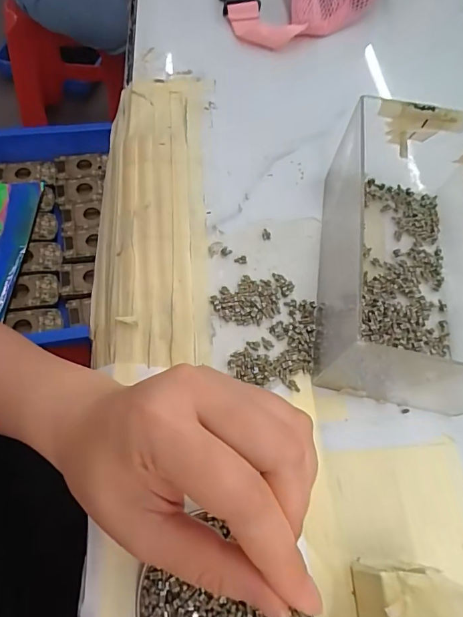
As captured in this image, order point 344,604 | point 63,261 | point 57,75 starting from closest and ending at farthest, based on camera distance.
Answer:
point 344,604 → point 63,261 → point 57,75

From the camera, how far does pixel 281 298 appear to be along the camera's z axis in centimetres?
29.0

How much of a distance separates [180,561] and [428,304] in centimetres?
22.8

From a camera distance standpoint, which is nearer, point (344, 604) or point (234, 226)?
point (344, 604)

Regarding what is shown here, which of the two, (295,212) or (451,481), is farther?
(295,212)

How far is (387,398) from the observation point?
0.881 feet

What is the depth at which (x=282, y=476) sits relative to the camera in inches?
5.85

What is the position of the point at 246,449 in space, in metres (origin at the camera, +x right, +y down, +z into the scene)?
(0.004, 0.047, 0.149)

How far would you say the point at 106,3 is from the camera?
761 mm

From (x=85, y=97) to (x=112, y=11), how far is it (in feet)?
2.17

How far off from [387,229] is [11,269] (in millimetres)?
485

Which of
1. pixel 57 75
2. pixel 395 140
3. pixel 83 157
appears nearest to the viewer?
pixel 395 140

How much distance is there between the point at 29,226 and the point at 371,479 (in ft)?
1.83

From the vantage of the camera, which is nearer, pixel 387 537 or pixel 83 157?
pixel 387 537

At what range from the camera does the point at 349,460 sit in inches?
9.91

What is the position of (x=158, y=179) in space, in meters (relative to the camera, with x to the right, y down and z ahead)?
(-0.057, -0.098, 0.311)

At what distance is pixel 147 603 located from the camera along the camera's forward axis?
198 millimetres

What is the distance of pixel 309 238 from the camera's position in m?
0.32

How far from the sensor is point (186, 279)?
281 mm

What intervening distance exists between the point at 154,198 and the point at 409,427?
0.721 feet

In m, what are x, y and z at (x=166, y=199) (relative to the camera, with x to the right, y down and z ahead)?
(-0.050, -0.080, 0.303)

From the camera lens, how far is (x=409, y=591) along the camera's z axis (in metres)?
0.20
